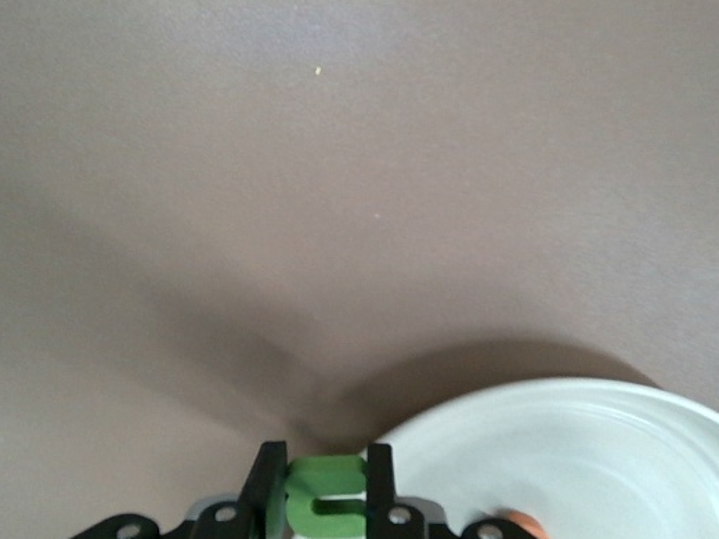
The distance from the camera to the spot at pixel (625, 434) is 18.7 cm.
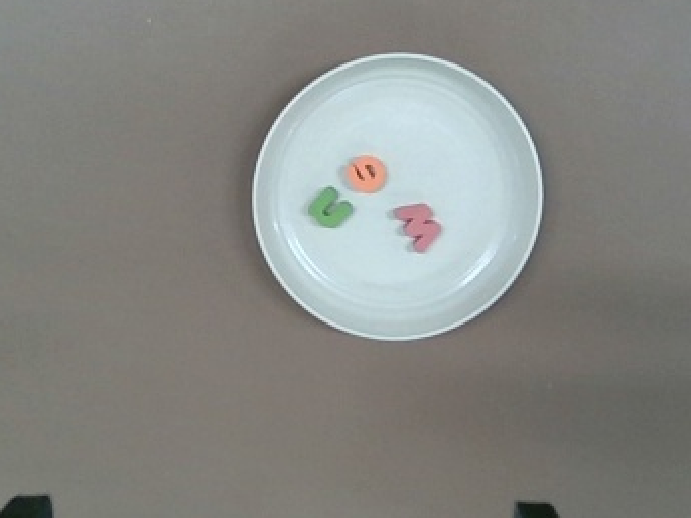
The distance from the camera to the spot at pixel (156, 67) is 53.4 cm.
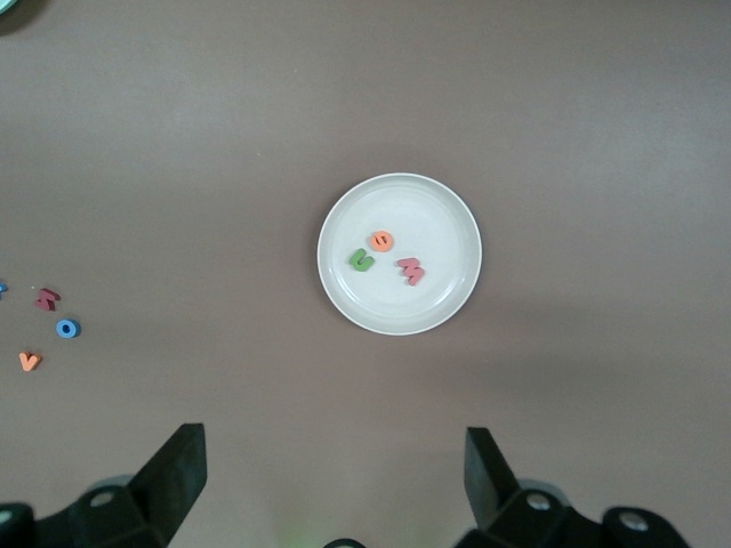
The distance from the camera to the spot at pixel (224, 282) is 56.4 cm.
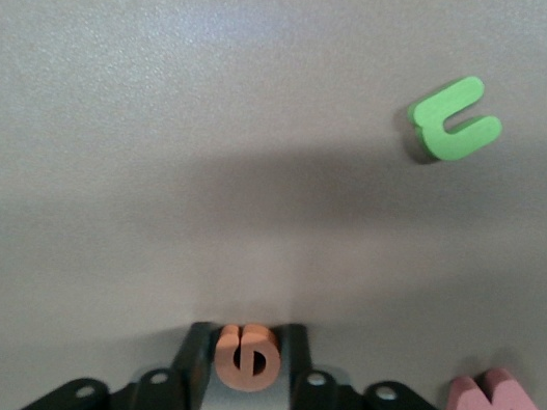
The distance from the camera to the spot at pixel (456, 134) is 13.4 cm.
